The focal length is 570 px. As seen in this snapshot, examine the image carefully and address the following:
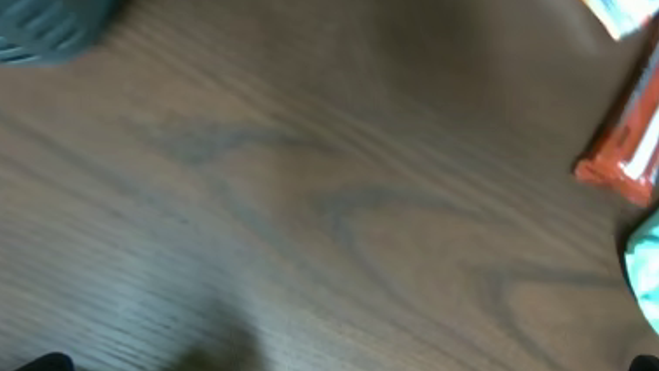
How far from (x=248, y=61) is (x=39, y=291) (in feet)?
0.587

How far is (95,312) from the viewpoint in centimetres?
32.5

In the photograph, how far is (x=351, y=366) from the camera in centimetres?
33.9

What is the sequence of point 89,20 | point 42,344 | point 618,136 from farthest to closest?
point 618,136 > point 42,344 > point 89,20

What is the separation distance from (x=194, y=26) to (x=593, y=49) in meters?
0.261

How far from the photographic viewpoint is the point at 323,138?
34.9 cm

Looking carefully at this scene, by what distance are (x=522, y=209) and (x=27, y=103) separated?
30.6cm

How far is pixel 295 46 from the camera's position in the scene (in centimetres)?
35.2

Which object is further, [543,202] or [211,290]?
[543,202]

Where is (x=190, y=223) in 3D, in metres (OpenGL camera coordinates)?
(-0.081, -0.023, -0.335)

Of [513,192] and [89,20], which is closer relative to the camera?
[89,20]

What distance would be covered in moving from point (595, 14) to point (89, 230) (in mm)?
352

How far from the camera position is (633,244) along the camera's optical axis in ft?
1.136

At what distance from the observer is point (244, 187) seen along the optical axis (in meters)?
0.341

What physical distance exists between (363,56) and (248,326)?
17.9cm

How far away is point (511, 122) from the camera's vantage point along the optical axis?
0.364 m

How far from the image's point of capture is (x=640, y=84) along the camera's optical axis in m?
0.352

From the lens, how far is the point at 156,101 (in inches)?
13.32

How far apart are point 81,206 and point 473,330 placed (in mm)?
246

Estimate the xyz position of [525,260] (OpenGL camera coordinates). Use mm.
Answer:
(125, -48, -358)

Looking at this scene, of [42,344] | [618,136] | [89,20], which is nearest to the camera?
[89,20]

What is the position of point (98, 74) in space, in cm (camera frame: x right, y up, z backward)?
(-13.5, 6.5, -33.6)

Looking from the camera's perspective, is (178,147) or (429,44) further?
(429,44)
